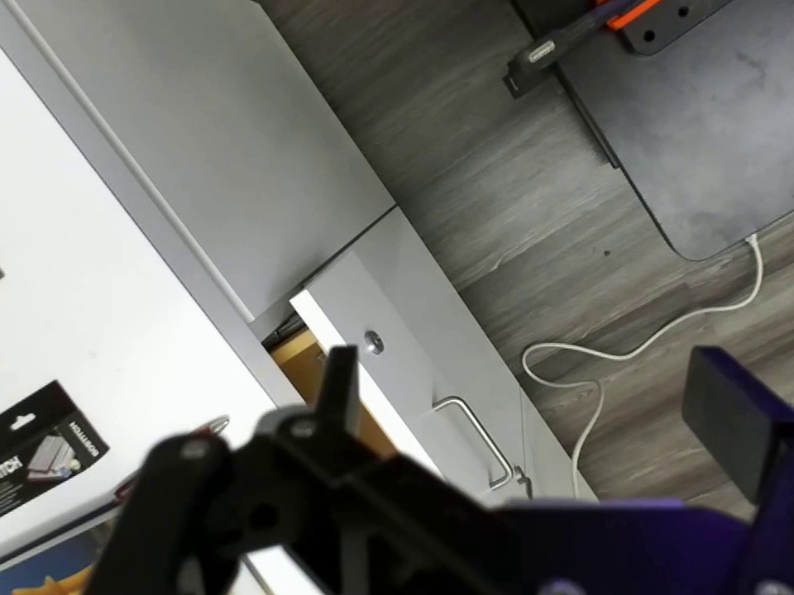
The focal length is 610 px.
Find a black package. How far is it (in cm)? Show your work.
Location: (40, 440)
Edges: (4, 411), (51, 488)
Span in the image = sqrt((51 - 4)**2 + (488 - 411)**2) = 90 px
Physical span ~ 7.8 cm
Depth = focal length * physical span / span in the image = 610 * 7.8 / 90 = 52.9 cm
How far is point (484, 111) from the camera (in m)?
1.215
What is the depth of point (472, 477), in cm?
58.0
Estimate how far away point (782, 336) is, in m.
1.288
